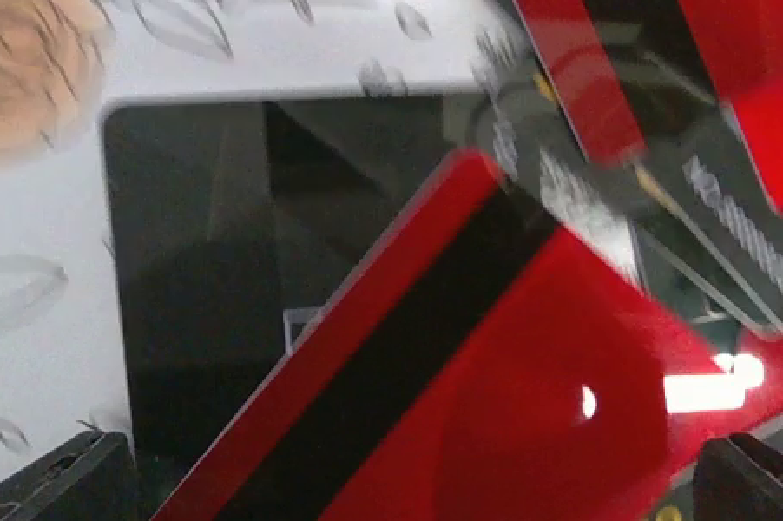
range to the credit cards at (481, 448) from gripper tips: 0.011 metres
